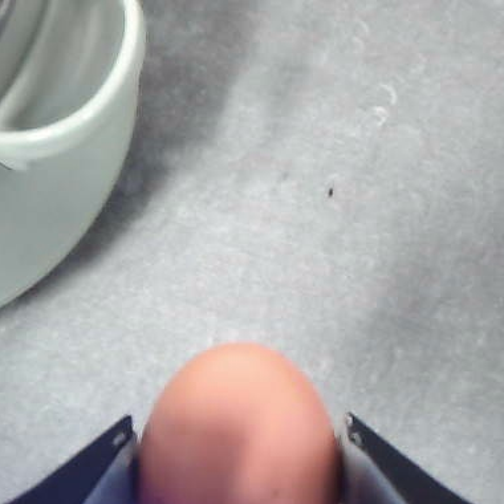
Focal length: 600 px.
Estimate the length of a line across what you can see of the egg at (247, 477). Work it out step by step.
Real size ≈ 4.0 cm
Edges: (138, 477), (340, 477)
Size in pixels = 340 - 138 = 202 px
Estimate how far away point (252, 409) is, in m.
0.113
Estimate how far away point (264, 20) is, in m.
0.314
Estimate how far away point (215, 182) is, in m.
0.304
